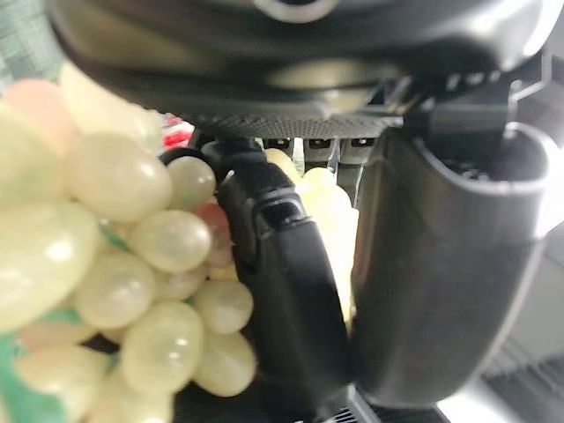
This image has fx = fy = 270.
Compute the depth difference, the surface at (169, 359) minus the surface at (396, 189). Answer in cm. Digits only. 2.4
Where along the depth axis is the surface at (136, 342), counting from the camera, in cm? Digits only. 8.2
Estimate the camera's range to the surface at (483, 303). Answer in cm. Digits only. 6.1
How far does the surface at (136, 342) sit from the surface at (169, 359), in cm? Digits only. 1.2
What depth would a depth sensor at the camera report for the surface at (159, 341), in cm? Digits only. 8.4
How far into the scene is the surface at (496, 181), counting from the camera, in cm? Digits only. 5.4
